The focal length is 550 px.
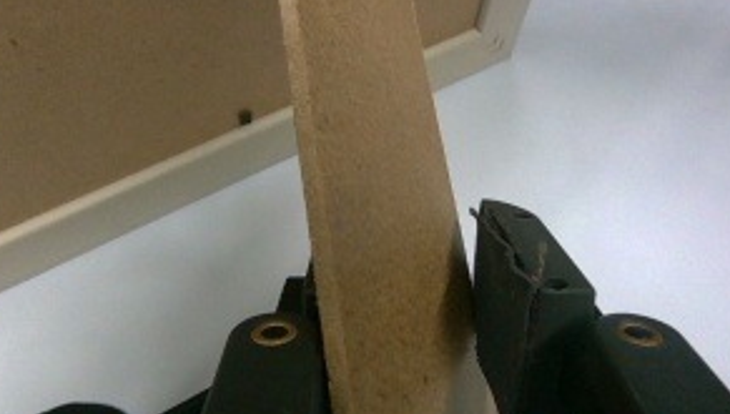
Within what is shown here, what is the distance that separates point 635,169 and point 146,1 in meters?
0.18

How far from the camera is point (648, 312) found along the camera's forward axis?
7.28 inches

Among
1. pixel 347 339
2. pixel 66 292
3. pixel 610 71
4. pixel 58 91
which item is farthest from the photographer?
pixel 610 71

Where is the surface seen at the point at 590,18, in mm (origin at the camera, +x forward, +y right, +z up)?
(258, 106, 88)

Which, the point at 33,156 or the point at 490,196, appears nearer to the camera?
the point at 33,156

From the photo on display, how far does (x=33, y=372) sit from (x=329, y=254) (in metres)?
0.15

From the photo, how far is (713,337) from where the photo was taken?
0.18m

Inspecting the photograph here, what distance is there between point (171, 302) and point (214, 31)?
0.09m

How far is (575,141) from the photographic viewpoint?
0.726 feet

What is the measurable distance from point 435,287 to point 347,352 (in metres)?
0.03

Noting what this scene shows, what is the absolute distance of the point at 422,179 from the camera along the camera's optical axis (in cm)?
9.7

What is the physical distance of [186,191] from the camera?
19.6 centimetres

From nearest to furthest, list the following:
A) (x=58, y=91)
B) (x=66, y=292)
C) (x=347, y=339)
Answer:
(x=347, y=339), (x=58, y=91), (x=66, y=292)

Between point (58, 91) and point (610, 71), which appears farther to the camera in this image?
point (610, 71)

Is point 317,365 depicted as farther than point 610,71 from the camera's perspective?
No

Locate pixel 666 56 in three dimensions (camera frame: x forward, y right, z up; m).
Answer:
(0.247, 0.137, 0.068)

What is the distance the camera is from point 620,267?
19.4 centimetres

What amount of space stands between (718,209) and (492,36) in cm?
11.2

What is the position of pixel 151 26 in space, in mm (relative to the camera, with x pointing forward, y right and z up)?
(152, -58, 49)

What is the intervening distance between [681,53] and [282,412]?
261 millimetres

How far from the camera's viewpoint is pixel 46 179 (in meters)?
0.17

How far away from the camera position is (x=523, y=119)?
8.89 inches

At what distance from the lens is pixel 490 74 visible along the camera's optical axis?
0.24 metres
